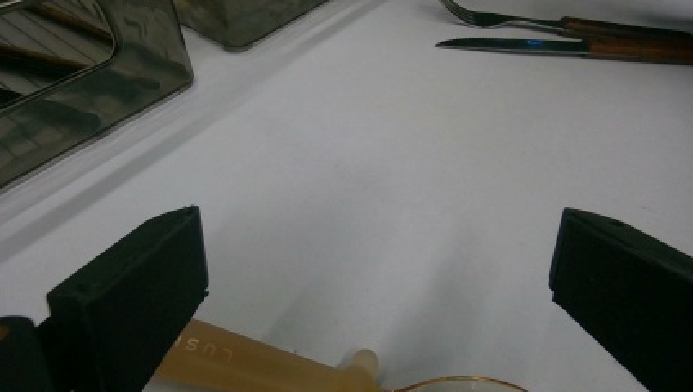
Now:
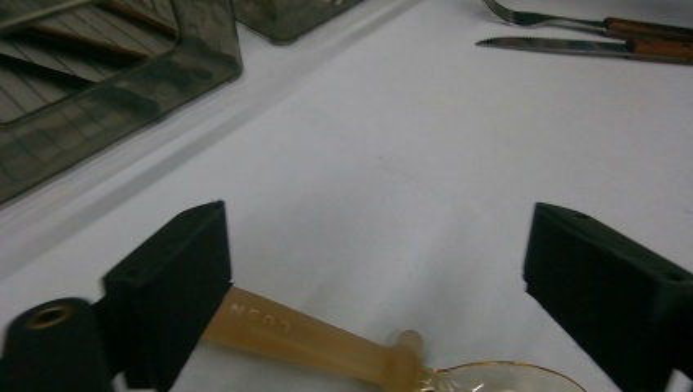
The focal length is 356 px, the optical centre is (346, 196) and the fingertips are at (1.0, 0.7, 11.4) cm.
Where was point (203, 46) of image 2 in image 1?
[148, 54]
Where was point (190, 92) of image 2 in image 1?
[135, 104]
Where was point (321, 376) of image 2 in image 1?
out of view
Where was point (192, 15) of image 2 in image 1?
[131, 21]
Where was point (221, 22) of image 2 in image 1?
[165, 28]
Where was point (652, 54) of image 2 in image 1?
[607, 52]
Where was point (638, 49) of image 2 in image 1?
[593, 48]
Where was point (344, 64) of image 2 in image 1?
[301, 70]
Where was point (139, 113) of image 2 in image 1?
[78, 128]
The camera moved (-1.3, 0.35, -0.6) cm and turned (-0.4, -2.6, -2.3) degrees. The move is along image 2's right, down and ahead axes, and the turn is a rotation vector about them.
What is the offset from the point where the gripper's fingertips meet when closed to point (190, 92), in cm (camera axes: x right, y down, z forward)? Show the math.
Same point in image 1: (135, 104)
Lens distortion: small
Without the rotation = (135, 104) rotated by (0.4, 2.6, 2.3) degrees = (160, 96)
Shift in x = 160 - 190 = -30 px
Pixels from centre = 160 - 346 = -186 px
Depth = (focal length × move right - pixels from centre × move ahead) / shift = (356 × (-1.3) - (-186) × (-0.6)) / (-30) = (-462.8 - 111.6) / (-30) = -574.4 / (-30) = 19.1 cm
Right of the camera = (x - centre x) × depth / focal length = (190 - 346) × 19.1 / 356 = -8.4 cm
Down from the camera = (y - centre y) × depth / focal length = (92 - 196) × 19.1 / 356 = -5.6 cm
Offset = (right, down, depth) - fingertips = (-8.4, -5.6, 19.1) - (1.0, 0.7, 11.4) = (-9.4, -6.3, 7.7) cm
Between the fingers? no
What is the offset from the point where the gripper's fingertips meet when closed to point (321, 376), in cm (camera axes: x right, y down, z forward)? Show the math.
Same point in image 1: out of view, so can't triangulate
Depth by eye ≈ 11.9 cm
Right of the camera = (x - centre x) × depth / focal length = (321 - 346) × 11.9 / 356 = -0.8 cm
Down from the camera = (y - centre y) × depth / focal length = (376 - 196) × 11.9 / 356 = 6.0 cm
Offset = (right, down, depth) - fingertips = (-0.8, 6.0, 11.9) - (1.0, 0.7, 11.4) = (-1.8, 5.3, 0.5) cm
Between the fingers? no
